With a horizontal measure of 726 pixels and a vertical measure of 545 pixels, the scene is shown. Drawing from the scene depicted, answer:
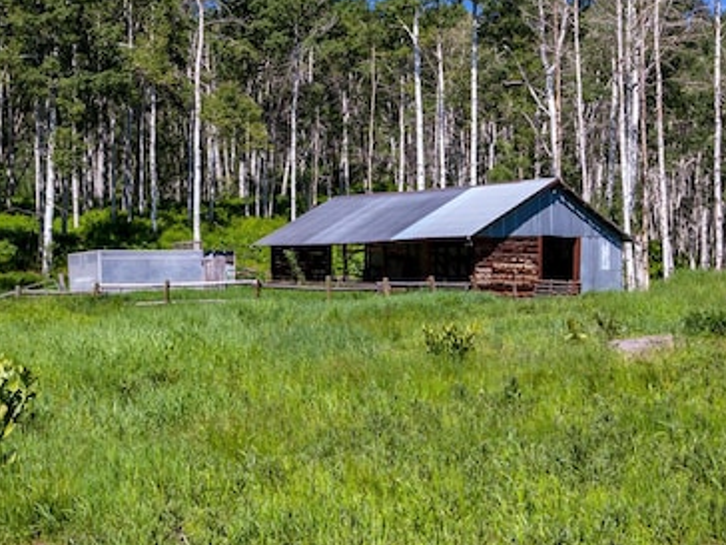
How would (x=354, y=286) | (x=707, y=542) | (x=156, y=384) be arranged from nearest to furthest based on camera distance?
(x=707, y=542) < (x=156, y=384) < (x=354, y=286)

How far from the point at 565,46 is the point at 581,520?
135 ft

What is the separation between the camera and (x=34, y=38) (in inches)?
1447

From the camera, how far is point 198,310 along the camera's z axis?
2000cm

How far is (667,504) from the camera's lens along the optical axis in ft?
16.9

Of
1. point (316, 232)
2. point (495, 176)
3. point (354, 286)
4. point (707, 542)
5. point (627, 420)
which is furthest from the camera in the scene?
point (495, 176)

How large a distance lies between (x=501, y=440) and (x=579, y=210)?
2612 centimetres

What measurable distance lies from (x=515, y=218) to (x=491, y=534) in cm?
2536

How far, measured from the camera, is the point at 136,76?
4515 centimetres

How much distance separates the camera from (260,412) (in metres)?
8.45

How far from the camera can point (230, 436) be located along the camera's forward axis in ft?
24.4

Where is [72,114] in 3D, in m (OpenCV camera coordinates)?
(-13.82, -7.49, 35.66)

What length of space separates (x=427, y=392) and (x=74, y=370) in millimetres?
5526

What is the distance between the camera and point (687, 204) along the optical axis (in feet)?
213

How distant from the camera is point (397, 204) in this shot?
34.8m

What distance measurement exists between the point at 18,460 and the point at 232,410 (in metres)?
2.54

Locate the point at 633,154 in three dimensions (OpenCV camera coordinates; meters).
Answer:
(11.86, -5.16, 32.98)

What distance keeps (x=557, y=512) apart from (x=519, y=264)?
82.2 ft

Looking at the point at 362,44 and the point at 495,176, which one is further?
the point at 362,44

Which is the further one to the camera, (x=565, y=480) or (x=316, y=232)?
(x=316, y=232)

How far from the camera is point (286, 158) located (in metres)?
63.9

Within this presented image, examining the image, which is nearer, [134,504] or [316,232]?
[134,504]

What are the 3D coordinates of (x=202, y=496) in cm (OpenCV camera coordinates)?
(-124, 172, 573)
